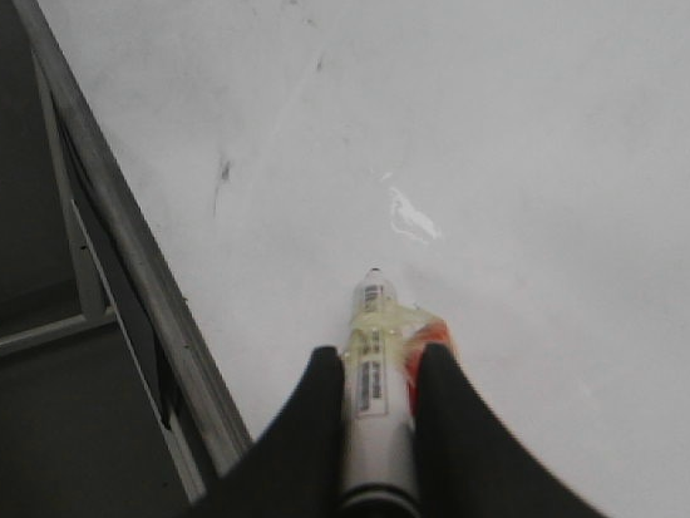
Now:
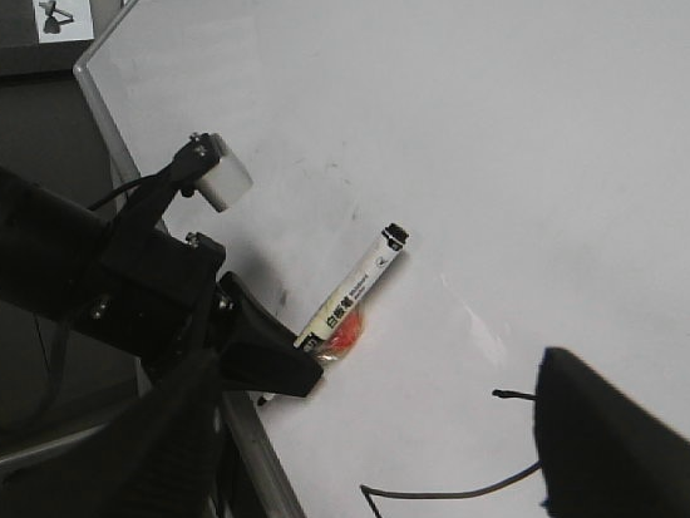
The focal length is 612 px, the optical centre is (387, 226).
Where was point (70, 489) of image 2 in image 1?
on the gripper
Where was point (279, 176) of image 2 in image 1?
[222, 17]
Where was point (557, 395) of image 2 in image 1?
on the gripper
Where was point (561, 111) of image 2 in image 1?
out of view
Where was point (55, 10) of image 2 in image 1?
out of view
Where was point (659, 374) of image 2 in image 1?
out of view
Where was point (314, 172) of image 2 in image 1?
[267, 11]
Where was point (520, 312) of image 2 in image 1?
[541, 185]
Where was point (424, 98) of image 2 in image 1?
out of view
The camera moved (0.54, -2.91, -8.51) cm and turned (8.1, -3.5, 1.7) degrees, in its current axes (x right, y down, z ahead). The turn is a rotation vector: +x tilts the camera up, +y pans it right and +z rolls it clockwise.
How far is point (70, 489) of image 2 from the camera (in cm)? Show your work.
Match in image 1: it moves with the camera, so can't triangulate
Depth by eye ≈ 6.9 cm
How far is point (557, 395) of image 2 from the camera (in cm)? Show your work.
Match in image 1: it moves with the camera, so can't triangulate
Depth by eye ≈ 10.1 cm
